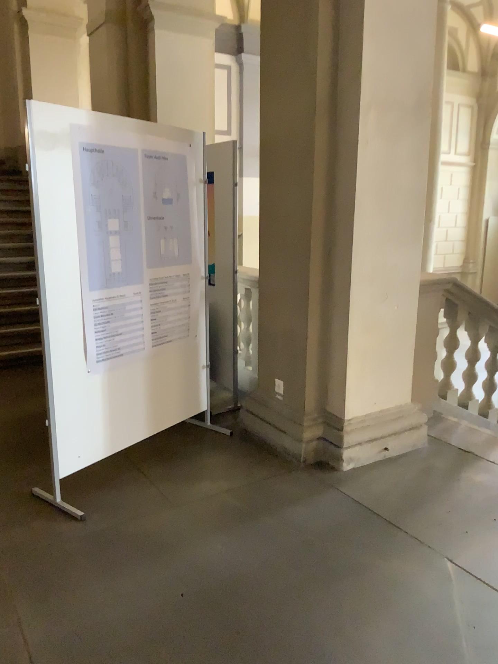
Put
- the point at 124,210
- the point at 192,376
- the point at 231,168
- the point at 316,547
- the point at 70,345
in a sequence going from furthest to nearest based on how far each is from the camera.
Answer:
the point at 231,168, the point at 192,376, the point at 124,210, the point at 70,345, the point at 316,547

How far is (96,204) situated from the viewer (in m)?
2.77

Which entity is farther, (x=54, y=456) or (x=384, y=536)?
(x=54, y=456)

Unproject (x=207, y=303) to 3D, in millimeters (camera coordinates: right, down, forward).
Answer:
(-323, -202, 4184)

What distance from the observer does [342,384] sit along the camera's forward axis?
322 cm

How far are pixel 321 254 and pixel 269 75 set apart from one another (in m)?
1.13

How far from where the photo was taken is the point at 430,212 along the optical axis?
3.34m

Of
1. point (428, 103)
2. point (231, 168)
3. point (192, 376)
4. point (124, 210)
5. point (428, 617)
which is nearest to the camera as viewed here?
point (428, 617)

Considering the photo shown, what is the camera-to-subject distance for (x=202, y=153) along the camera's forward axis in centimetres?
385

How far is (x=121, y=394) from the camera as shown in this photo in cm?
310

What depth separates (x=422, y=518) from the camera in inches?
105

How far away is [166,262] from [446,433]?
7.06 ft

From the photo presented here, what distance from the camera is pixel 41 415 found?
157 inches

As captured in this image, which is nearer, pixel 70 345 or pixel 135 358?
pixel 70 345

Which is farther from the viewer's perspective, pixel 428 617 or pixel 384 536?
pixel 384 536

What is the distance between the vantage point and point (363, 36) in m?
2.85

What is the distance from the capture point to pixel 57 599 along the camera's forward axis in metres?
2.12

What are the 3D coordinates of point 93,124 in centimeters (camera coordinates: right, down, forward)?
(-77, -101, 271)

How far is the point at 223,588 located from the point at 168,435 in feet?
4.95

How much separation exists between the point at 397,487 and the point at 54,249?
2154 mm

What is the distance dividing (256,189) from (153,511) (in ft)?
6.74

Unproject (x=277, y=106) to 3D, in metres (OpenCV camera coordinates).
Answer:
(0.16, -1.31, 3.23)

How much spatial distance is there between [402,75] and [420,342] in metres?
1.65
